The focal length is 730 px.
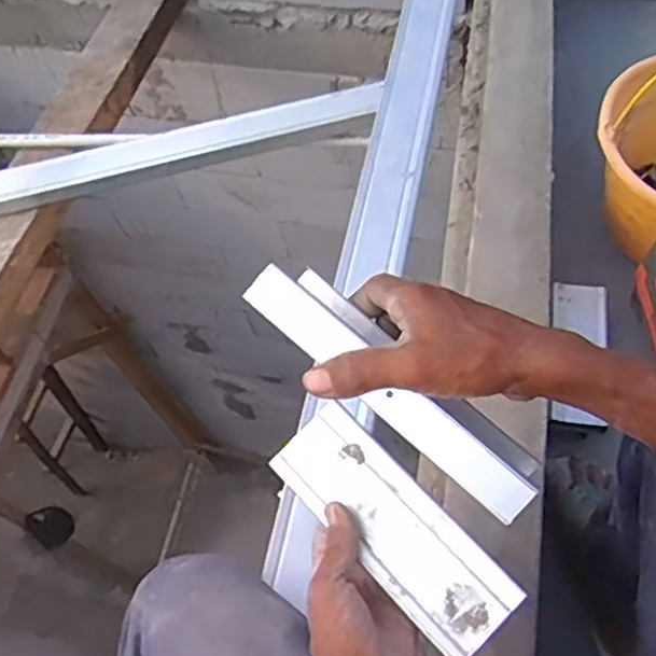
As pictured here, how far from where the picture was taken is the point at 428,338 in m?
0.434

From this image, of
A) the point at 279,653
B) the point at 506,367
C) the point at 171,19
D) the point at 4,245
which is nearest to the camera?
the point at 506,367

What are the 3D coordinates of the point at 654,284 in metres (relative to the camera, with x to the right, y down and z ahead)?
(0.425, -0.056, 0.917)

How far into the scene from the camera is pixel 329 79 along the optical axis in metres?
1.746

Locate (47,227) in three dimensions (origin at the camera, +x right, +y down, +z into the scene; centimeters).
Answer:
(-48.0, -17.3, 132.8)

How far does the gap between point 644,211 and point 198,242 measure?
73.20 inches

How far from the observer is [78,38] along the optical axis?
186.3cm

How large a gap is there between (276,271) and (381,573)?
0.252 m

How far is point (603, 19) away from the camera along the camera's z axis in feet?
4.061

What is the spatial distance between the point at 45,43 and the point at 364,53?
82.9 centimetres

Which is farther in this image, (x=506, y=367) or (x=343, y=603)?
(x=343, y=603)

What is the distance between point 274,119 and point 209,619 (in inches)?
35.33

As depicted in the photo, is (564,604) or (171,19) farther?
(171,19)

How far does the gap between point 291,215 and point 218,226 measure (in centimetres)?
34.1

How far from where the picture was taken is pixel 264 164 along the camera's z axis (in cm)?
211.9

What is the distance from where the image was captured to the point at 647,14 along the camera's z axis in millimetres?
1201

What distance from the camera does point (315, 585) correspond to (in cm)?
53.1

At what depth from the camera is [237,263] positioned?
2586 millimetres

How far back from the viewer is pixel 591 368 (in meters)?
0.405

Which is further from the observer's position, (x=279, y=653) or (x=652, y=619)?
(x=279, y=653)

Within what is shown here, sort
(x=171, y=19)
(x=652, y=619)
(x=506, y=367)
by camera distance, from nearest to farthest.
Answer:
1. (x=506, y=367)
2. (x=652, y=619)
3. (x=171, y=19)

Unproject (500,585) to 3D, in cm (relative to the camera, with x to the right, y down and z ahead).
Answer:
(12.8, 19.0, 53.0)

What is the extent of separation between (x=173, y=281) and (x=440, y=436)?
2513 mm
